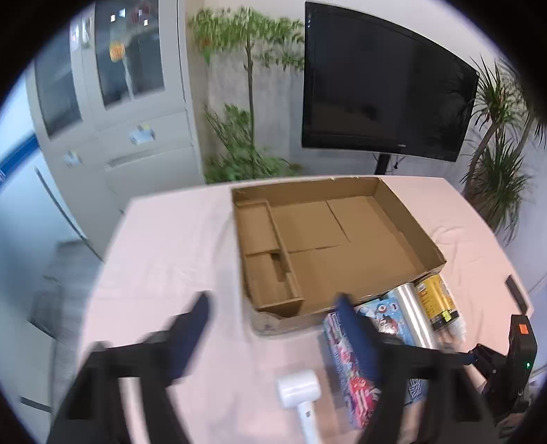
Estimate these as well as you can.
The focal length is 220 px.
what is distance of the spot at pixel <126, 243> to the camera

48.1 cm from the camera.

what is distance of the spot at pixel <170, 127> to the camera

66.2 cm from the camera.

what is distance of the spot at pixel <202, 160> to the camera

82.4 cm from the camera.

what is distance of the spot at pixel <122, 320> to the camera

32.2 cm from the camera.

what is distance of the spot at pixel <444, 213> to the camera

58.0 cm from the camera.

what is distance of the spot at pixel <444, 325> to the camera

25.4 cm from the camera.

